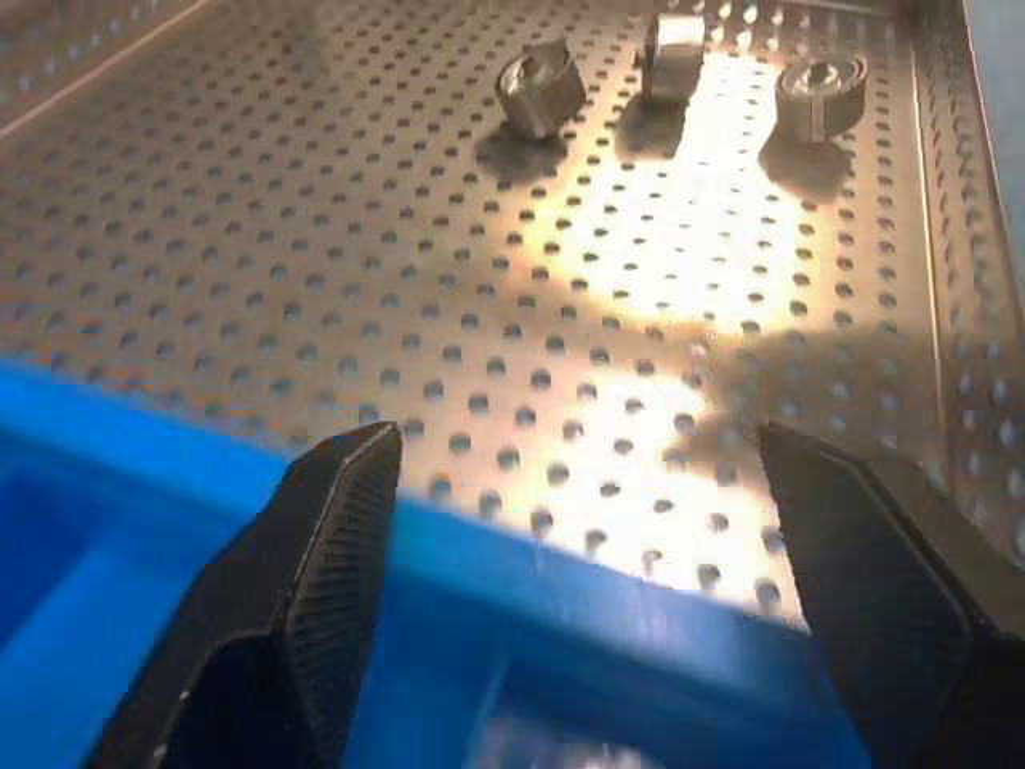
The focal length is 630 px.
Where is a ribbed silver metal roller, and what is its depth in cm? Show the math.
Pixel: (538, 87)
Edge pixels: (525, 51), (556, 130)
Span in pixels = sqrt((556 - 525)**2 + (130 - 51)**2) = 85 px
Real span ~ 3.6 cm
Distance = focal length * real span / span in pixels = 630 * 3.6 / 85 = 26.7 cm
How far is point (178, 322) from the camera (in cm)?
21.9
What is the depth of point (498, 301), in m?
0.218
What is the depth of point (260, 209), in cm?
25.6
